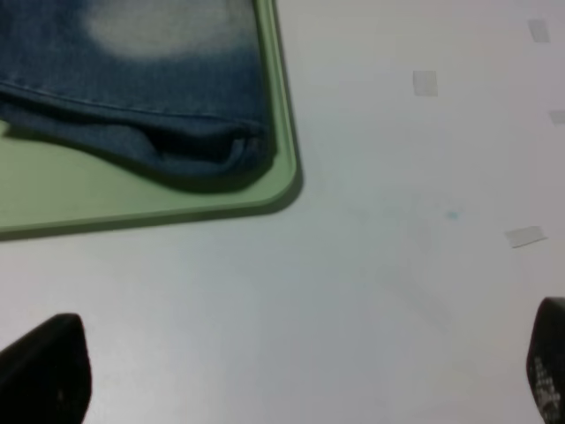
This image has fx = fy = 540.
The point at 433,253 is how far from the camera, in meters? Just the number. 0.388
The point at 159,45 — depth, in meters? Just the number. 0.410
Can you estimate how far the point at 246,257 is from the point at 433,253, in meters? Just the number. 0.135
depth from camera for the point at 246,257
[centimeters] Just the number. 38.6
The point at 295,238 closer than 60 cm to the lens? yes
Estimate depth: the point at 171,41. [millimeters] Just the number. 412
